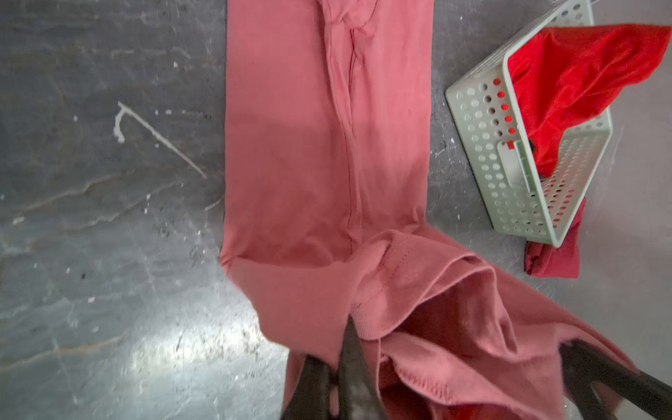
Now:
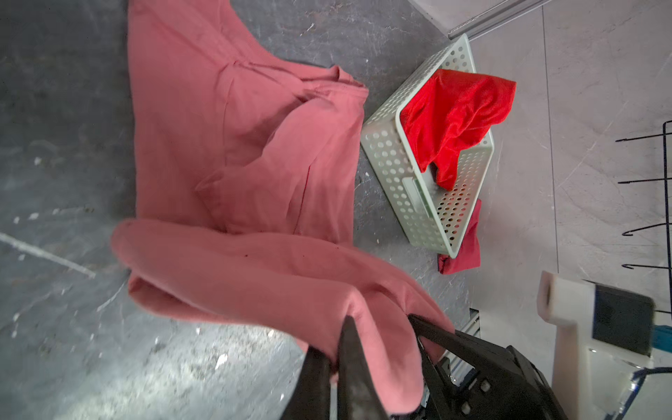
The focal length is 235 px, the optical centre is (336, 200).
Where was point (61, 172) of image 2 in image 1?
[190, 78]
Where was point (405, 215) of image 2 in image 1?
[493, 192]
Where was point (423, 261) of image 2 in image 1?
[507, 254]
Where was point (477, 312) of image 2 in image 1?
hidden
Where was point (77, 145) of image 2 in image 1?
[204, 57]
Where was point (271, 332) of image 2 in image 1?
hidden
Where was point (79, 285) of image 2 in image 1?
[194, 182]
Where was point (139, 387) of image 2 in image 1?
[230, 294]
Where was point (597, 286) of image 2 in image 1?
moved
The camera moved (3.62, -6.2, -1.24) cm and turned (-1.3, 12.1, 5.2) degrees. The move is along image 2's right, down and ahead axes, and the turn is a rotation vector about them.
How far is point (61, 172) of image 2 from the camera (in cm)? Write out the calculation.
In image 1: (190, 78)
Lens distortion: small, but non-square pixels can throw off triangulation
Depth ≈ 16.4 cm
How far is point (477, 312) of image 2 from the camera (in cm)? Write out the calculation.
In image 1: hidden, so can't triangulate
Depth ≈ 68.1 cm
